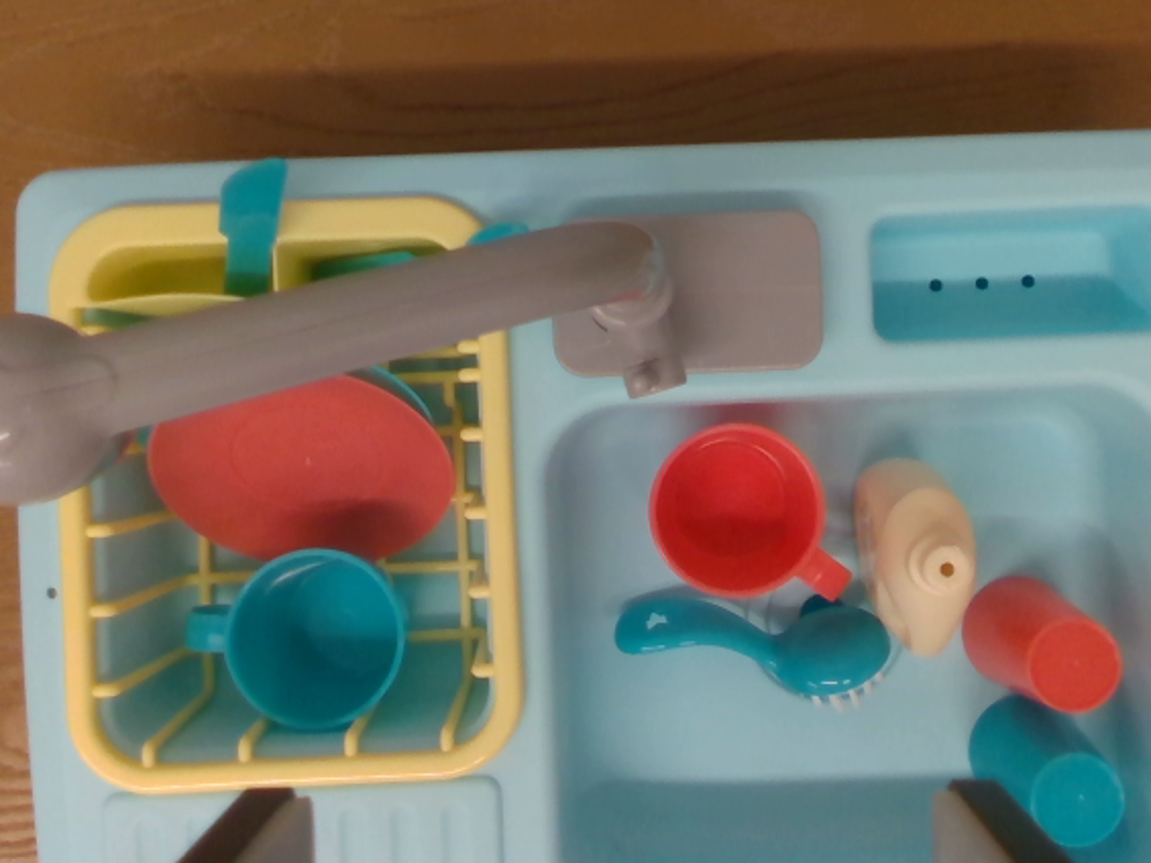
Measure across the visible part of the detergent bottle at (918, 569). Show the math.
Real span ≈ 6.7 cm
Opposite edges: (906, 459), (928, 655)
Span in the image = √((928 − 906)² + (655 − 459)²) = 197 px
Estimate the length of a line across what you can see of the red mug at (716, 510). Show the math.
Real span ≈ 5.8 cm
Opposite edges: (650, 509), (823, 512)
Span in the image = √((823 − 650)² + (512 − 509)²) = 173 px
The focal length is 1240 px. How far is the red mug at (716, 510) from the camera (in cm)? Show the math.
Distance from the camera = focal length × real span / span in the image = 1240 × 5.8 / 173 = 41.6 cm
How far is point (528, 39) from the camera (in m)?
0.500
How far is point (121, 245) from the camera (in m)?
0.396
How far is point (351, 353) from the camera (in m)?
0.215
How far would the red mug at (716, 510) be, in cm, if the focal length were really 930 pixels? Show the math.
Distance from the camera = focal length × real span / span in the image = 930 × 5.8 / 173 = 31.2 cm
